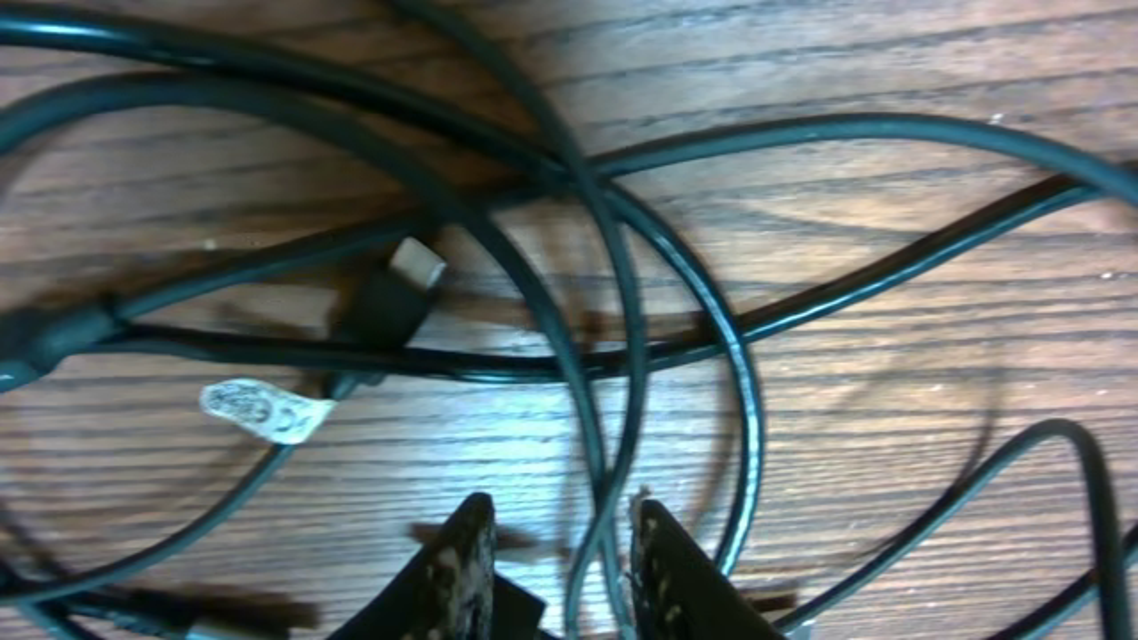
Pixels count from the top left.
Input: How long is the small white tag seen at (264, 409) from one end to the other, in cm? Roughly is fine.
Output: Around 2 cm, longest side.
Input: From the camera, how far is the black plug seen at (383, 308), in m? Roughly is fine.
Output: About 0.10 m.
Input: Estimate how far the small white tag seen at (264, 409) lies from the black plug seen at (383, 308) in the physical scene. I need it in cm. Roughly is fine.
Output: 3 cm or so.
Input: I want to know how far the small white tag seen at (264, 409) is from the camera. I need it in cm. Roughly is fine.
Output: Maybe 10 cm.
